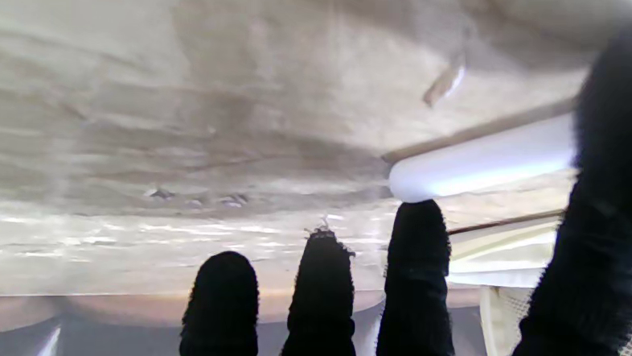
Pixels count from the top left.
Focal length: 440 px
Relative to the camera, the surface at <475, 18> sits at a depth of 63 mm.
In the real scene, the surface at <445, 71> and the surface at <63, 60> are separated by 60 mm, point to point.
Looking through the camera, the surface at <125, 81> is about 78 mm away.
